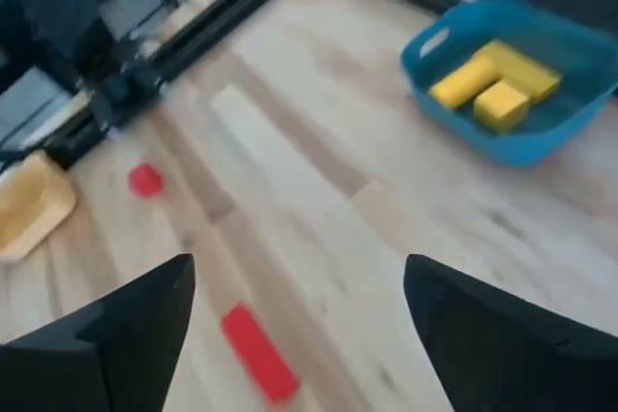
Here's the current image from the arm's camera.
One person says the yellow block seen at 502,102 is left of the red block seen at 266,366 in the camera view; another says right. Which word did the mistaken person use: left or right? Answer: left
If the image were rotated a full 360 degrees, which side would the yellow block seen at 502,102 be on, right or left? Answer: right
In standard image coordinates, where y grows downward, which of the red block seen at 266,366 or the yellow block seen at 502,102 has the smaller y value? Answer: the yellow block
